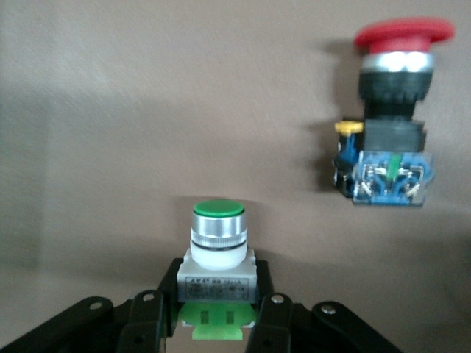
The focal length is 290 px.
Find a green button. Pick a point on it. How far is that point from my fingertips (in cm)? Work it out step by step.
Where the fingertips would meet: pixel (219, 287), depth ≈ 16.4 cm
Green button: pixel (218, 209), depth ≈ 13.8 cm
Forward = object depth − fingertip depth = 13.8 − 16.4 = -2.6 cm
Right of the fingertips ≈ 0.1 cm
Down from the fingertips ≈ -4.8 cm
Total distance = √(forward² + right² + down²) = √((-2.6)² + 0.1² + (-4.8)²) = 5.5 cm
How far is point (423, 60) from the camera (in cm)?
11.5
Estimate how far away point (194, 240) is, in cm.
13.7
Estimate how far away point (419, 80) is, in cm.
11.6
